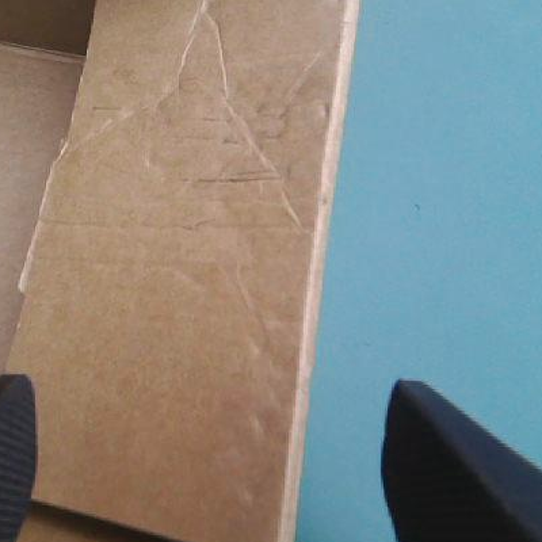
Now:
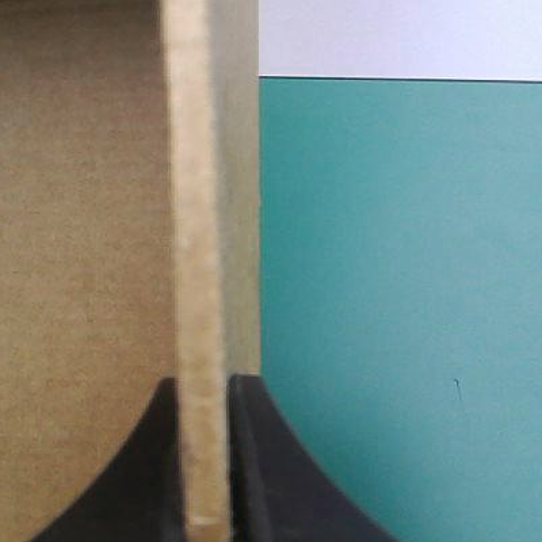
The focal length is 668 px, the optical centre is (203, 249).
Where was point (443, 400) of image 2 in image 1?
[396, 231]
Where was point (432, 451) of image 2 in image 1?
[375, 293]
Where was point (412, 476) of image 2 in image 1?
[346, 321]
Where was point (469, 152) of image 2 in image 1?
out of view
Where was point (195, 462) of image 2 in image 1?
moved
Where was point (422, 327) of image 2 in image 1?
[380, 137]
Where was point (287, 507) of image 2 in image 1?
on the gripper
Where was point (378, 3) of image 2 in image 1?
out of view
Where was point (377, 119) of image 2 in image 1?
out of view
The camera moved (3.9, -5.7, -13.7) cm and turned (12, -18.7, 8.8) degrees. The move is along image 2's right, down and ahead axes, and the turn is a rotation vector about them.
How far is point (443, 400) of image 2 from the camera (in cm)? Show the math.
Match in image 1: (396, 231)
Lens distortion: small
Without the rotation = (396, 231) rotated by (-12, 18.7, -8.8) degrees = (677, 328)
Shift in x = 677 - 443 = 234 px
Pixels from centre = 677 - 203 = 474 px
Depth = (focal length * move right - pixels from centre * move ahead) / shift = (668 * 3.9 - 474 * (-13.7)) / 234 = (2605.2 - (-6493.8)) / 234 = 9099 / 234 = 38.9 cm
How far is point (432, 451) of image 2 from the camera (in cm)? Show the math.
Match in image 1: (375, 293)
Lens distortion: small
Without the rotation = (375, 293) rotated by (-12, 18.7, -8.8) degrees = (669, 406)
Shift in x = 669 - 432 = 237 px
Pixels from centre = 669 - 203 = 466 px
Depth = (focal length * move right - pixels from centre * move ahead) / shift = (668 * 3.9 - 466 * (-13.7)) / 237 = (2605.2 - (-6384.2)) / 237 = 8989.4 / 237 = 37.9 cm
